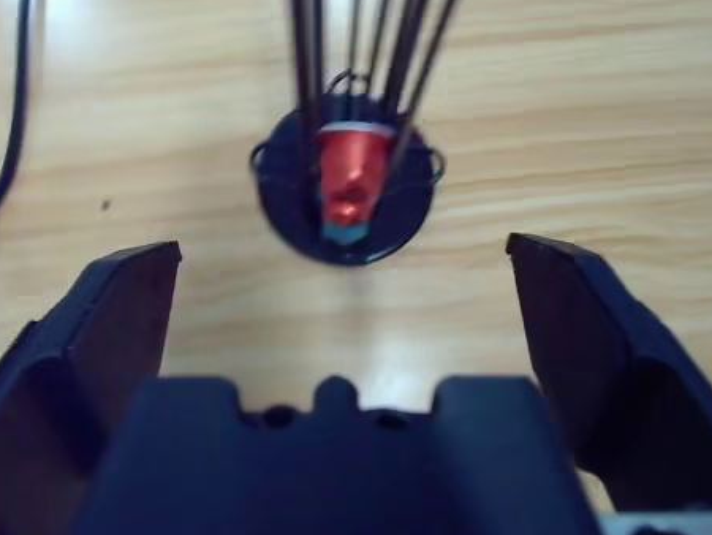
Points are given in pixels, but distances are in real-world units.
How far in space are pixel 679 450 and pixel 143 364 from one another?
0.10m

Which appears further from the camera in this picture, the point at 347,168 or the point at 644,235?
the point at 644,235

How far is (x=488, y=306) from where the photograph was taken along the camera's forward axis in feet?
0.96

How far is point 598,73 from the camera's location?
0.33 metres

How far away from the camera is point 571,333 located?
0.312ft

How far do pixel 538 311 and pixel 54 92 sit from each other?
325mm

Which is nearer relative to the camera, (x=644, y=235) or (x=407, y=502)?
(x=407, y=502)

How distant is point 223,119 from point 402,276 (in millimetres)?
153

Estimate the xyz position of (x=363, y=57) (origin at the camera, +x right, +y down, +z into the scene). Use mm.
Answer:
(5, -141, 317)

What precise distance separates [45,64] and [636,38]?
1.324 ft

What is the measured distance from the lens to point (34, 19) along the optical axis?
0.30 m

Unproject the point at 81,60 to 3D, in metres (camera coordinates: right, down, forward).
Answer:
(-0.181, -0.136, 0.300)

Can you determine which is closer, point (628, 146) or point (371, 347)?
point (371, 347)

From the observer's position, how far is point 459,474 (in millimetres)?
48

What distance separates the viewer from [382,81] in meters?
0.32

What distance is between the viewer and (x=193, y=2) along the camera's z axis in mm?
315

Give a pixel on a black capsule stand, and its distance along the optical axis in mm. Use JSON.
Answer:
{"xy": [344, 190], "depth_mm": 200}

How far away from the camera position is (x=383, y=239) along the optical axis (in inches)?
11.28
